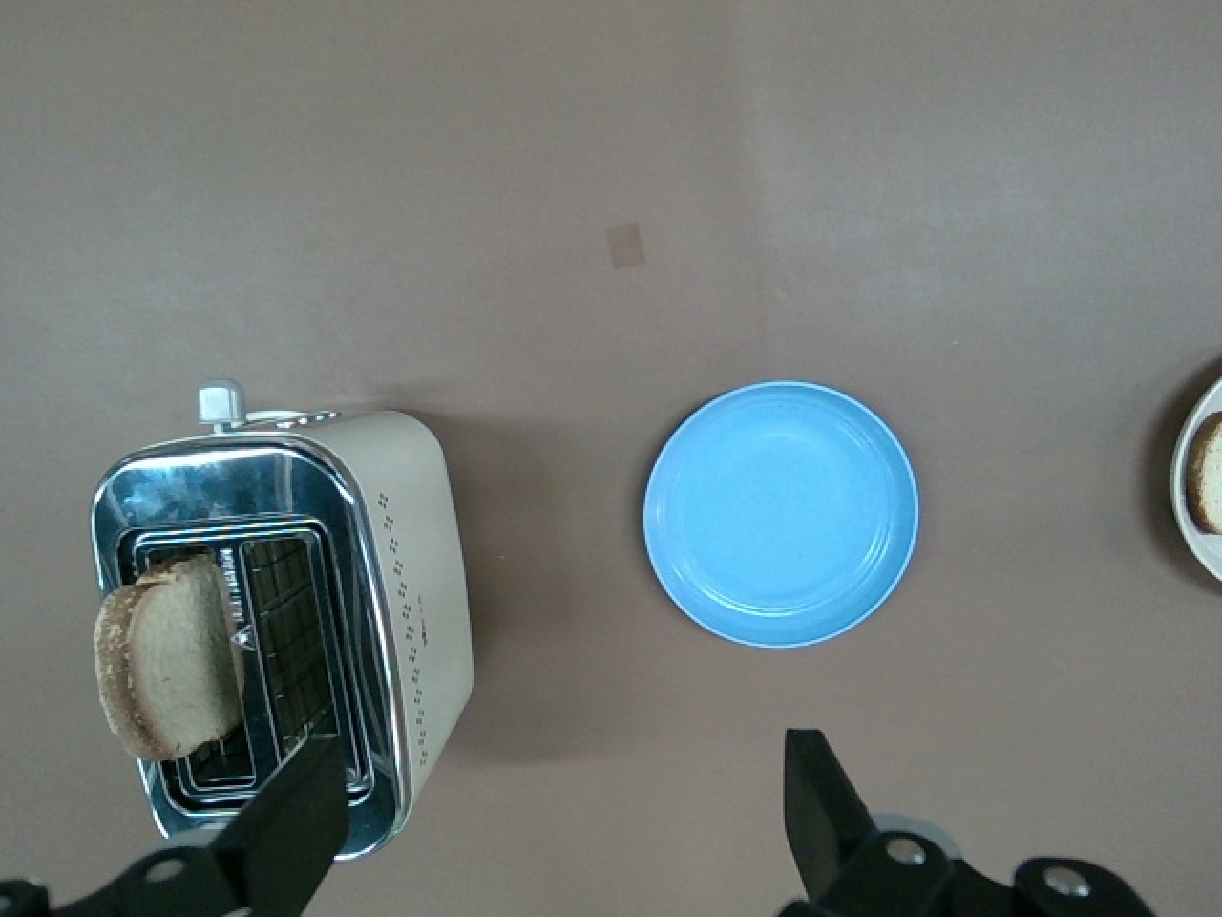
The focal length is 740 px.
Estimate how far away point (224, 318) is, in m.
0.549
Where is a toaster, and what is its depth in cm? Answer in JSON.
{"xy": [319, 511], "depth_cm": 38.2}
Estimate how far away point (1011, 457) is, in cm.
54.8
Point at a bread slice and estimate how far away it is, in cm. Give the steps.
Pixel: (167, 660)
Opposite edges: (147, 574), (188, 751)
Size in pixels = sqrt((188 - 147)**2 + (751 - 574)**2) = 182 px
True size ~ 9.5 cm
Distance from the camera = focal length * true size / size in pixels = 740 * 9.5 / 182 = 38.6 cm
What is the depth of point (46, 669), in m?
0.599
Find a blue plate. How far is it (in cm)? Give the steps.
Pixel: (783, 507)
Opposite edges: (646, 514), (917, 514)
Size in pixels = 917 - 646 = 271 px
True size ~ 19.7 cm
Distance from the camera = focal length * true size / size in pixels = 740 * 19.7 / 271 = 53.8 cm
